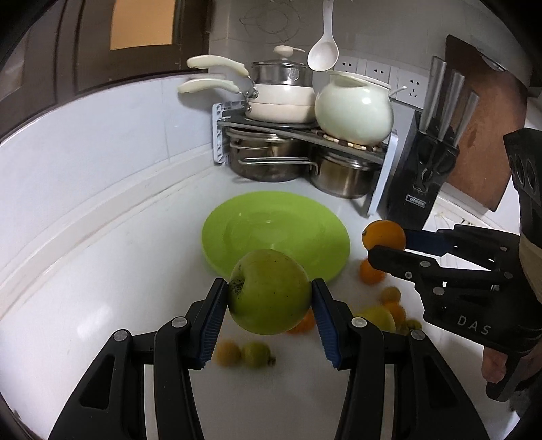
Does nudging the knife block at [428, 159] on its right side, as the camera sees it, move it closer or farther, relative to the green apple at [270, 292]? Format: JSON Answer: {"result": "closer"}
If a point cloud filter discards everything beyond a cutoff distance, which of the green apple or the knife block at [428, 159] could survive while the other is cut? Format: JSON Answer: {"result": "the green apple"}
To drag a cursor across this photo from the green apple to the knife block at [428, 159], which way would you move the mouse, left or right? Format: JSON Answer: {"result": "right"}
